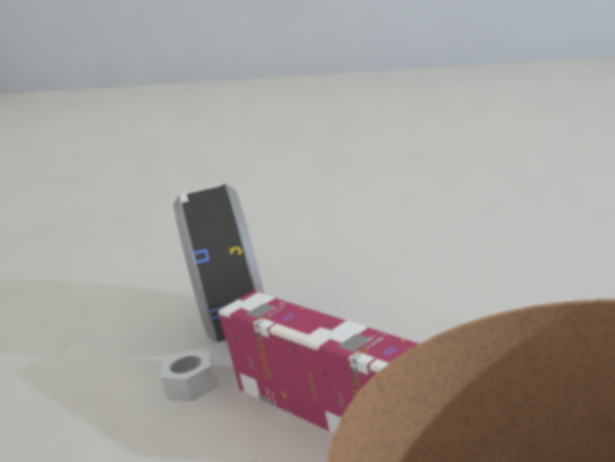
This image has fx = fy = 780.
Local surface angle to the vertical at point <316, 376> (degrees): 0°
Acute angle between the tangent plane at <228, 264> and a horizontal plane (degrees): 70°
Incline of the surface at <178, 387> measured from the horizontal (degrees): 89°
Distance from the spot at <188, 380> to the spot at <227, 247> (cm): 7 cm
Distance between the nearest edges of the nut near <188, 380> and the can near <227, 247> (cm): 1 cm
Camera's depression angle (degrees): 21°
